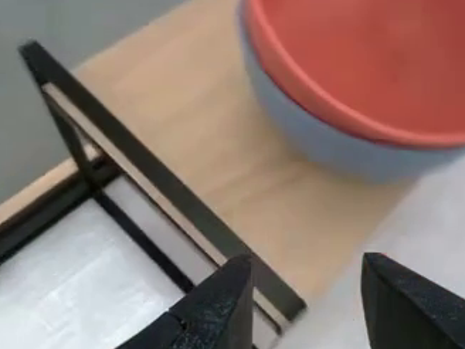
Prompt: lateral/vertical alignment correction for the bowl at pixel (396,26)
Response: Right 6.5cm, up 5.7cm.

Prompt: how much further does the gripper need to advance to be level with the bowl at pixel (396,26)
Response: 18.8cm.

